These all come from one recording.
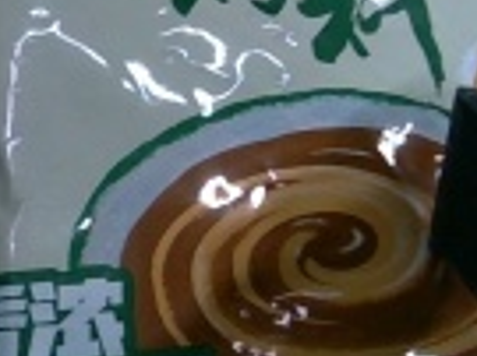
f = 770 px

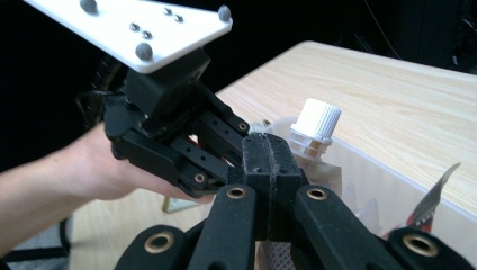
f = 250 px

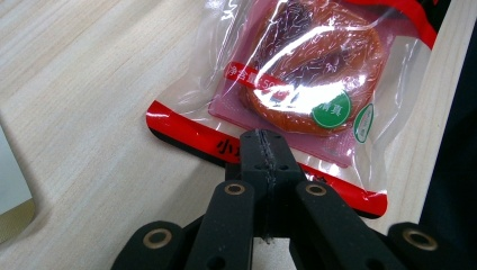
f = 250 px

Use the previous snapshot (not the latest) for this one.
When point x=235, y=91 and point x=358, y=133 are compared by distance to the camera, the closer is point x=358, y=133.
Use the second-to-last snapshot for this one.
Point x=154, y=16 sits 11.5 centimeters from the camera.
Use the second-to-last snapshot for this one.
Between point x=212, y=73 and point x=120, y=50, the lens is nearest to point x=120, y=50.
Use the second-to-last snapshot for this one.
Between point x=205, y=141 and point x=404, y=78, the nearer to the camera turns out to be point x=205, y=141.
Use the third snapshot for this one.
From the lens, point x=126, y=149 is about 10.7 centimeters away.
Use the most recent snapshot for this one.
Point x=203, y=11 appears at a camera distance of 13.4 centimeters.
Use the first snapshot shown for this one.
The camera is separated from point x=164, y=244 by 9.9 centimeters.
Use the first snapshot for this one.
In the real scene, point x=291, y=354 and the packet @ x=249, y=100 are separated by 3.3 centimeters, point to point.
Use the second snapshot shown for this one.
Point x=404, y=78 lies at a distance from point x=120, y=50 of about 41.9 centimeters.
